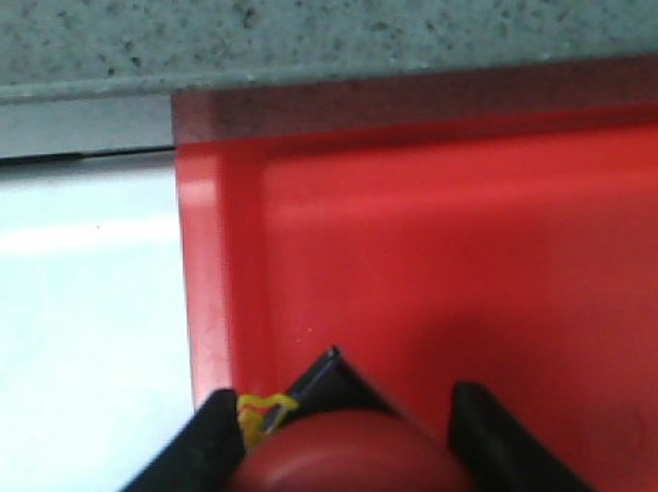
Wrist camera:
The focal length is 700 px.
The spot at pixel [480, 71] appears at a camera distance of 16 cm.
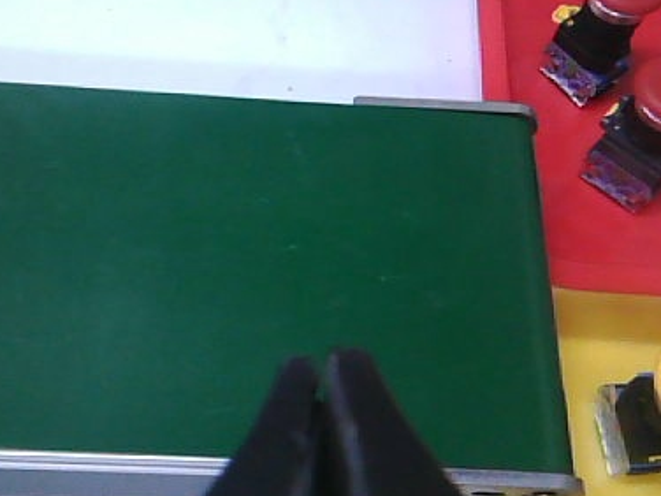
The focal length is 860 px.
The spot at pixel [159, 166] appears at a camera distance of 34 cm.
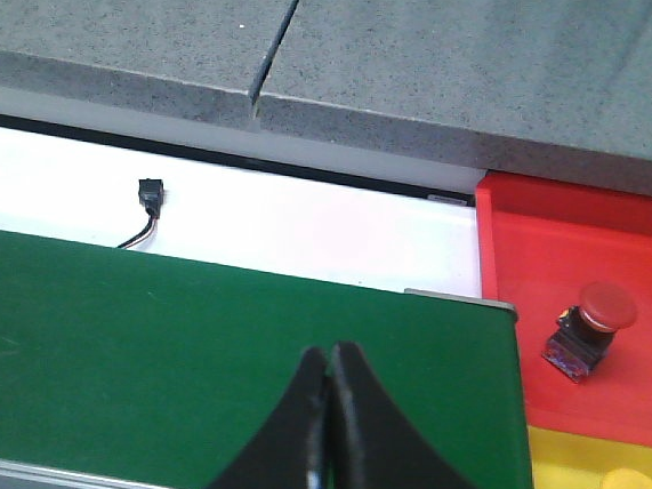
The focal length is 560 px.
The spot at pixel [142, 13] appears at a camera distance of 56 cm.
